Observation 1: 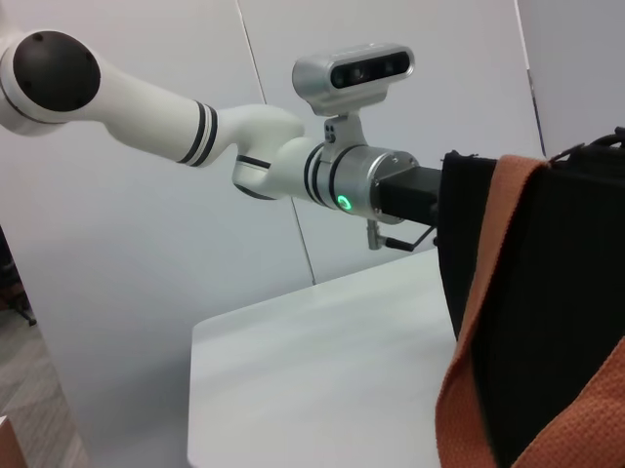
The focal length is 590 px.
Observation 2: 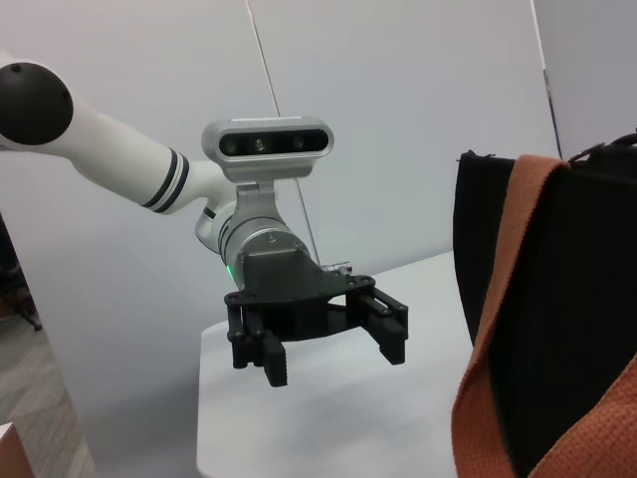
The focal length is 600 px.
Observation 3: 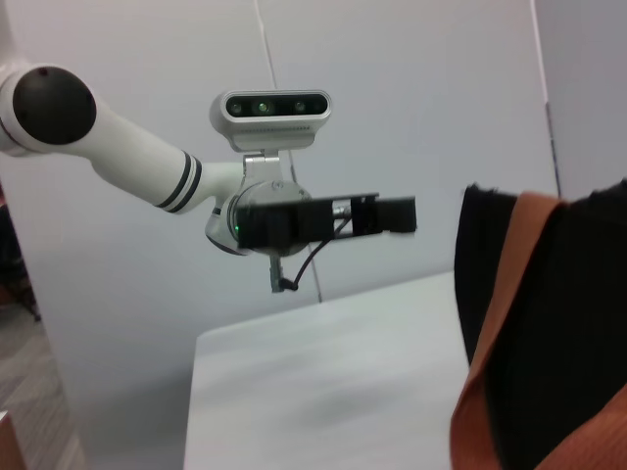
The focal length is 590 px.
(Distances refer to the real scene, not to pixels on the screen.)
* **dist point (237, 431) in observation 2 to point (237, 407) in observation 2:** 4.7 cm
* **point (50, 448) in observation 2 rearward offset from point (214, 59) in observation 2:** 158.2 cm
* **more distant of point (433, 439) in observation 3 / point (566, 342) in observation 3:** point (433, 439) in observation 3
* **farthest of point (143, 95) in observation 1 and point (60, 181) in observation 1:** point (60, 181) in observation 1
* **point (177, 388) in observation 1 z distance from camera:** 89.0 cm
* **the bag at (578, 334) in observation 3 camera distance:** 26.3 cm
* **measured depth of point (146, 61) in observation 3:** 81.7 cm
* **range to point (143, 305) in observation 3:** 86.4 cm
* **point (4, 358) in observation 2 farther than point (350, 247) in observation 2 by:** 302.6 cm
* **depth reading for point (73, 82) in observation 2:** 80.1 cm
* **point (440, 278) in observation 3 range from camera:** 88.8 cm
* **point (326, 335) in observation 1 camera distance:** 66.5 cm
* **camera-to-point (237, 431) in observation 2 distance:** 51.4 cm
